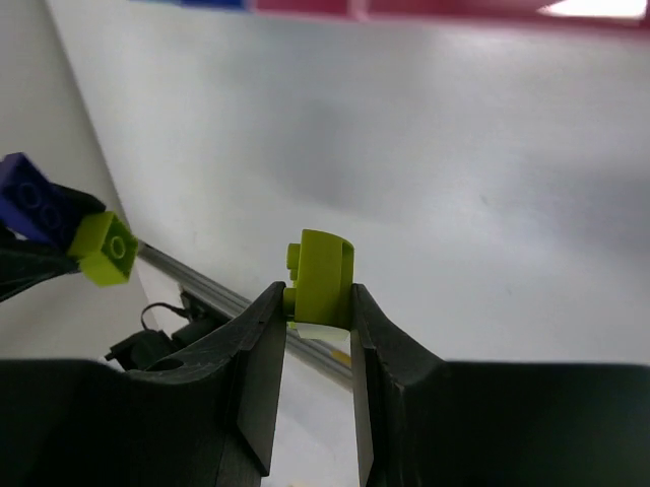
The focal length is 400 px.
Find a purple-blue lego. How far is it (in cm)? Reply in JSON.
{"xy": [35, 210], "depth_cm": 20.0}
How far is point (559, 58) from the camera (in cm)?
18.5
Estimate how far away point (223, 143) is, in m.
0.410
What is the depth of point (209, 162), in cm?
44.6
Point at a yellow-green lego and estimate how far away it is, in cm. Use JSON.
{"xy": [105, 248], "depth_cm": 22.1}
